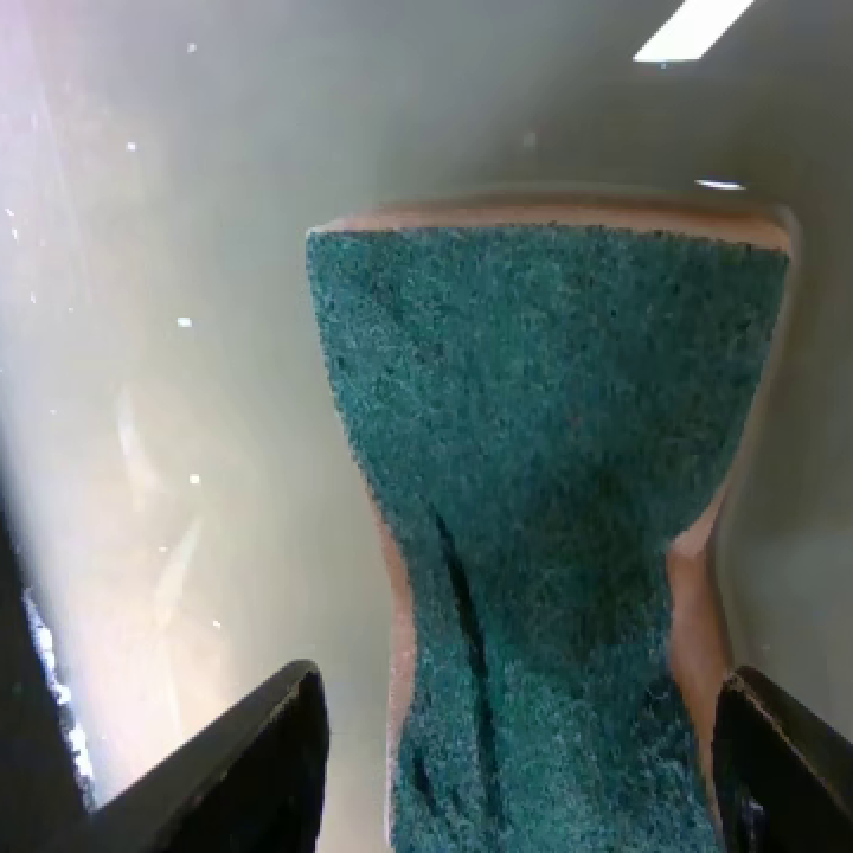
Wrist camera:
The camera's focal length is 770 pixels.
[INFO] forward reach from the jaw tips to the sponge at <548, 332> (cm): 0.6
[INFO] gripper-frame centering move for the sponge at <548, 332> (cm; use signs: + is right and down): 0.3, -4.6
